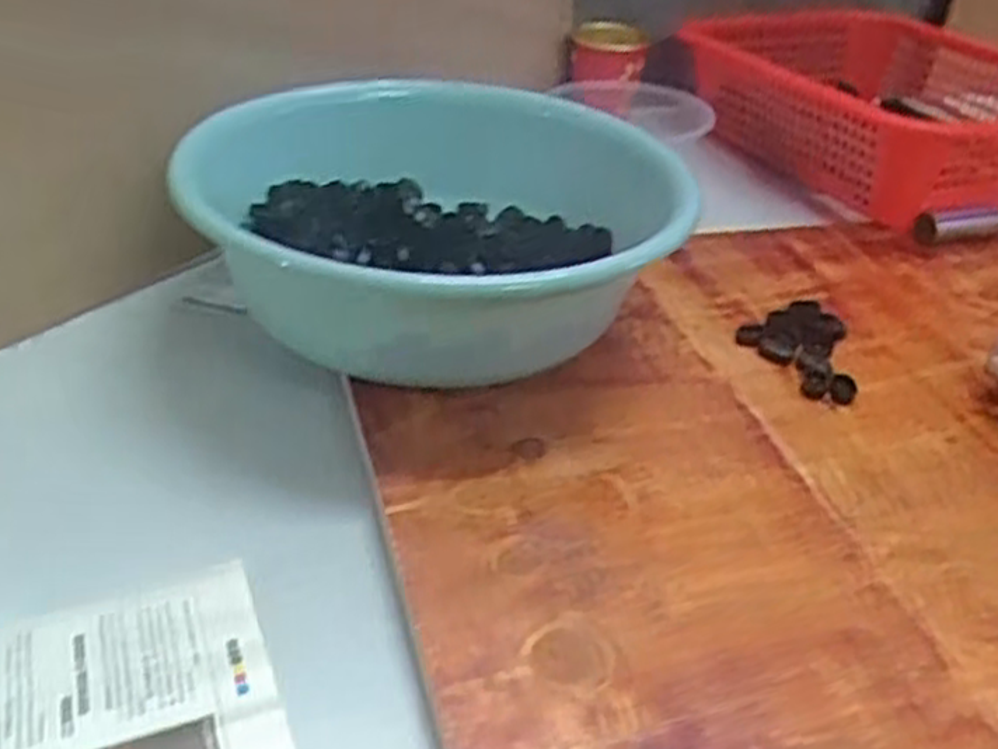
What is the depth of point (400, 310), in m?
0.584
